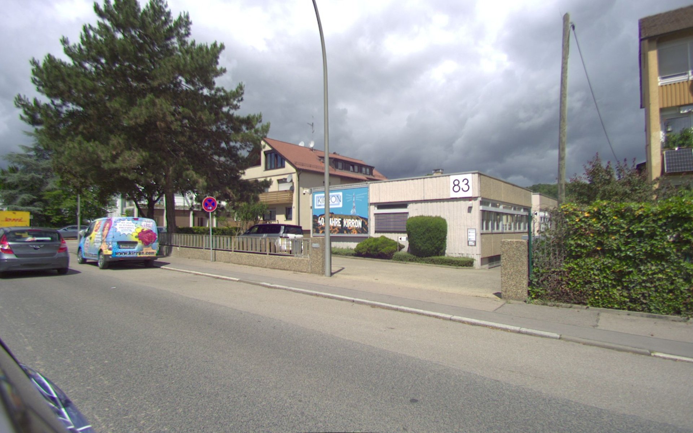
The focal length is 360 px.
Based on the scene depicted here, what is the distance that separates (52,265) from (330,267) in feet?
24.9

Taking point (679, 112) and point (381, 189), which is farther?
point (381, 189)

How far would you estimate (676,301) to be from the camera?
5.85 m

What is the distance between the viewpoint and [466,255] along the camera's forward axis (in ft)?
63.6

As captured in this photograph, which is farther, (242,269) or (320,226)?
(320,226)

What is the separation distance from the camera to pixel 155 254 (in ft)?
44.2

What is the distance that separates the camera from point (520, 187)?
2576 centimetres

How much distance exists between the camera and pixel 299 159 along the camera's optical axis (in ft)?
115

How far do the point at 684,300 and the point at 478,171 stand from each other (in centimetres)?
1395

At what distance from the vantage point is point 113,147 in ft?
50.3

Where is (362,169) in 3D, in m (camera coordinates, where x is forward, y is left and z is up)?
(42.55, -2.55, 5.24)

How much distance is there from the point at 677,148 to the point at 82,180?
29.2m

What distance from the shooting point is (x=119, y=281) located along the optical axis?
9.62 meters

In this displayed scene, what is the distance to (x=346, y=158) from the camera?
45.4m

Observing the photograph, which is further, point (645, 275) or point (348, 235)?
point (348, 235)

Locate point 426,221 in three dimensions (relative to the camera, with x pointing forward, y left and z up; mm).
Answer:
(19105, -4550, -305)

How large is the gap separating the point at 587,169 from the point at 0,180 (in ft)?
192

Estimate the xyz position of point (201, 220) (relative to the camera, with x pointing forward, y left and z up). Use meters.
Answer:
(50.54, 19.64, -0.71)

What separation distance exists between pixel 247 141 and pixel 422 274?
10849 millimetres

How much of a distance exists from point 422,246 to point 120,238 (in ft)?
45.5

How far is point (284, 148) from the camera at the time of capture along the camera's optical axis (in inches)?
1427

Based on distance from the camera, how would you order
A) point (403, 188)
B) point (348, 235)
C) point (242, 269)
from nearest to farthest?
point (242, 269), point (403, 188), point (348, 235)

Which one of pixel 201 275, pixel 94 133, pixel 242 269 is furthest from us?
pixel 94 133
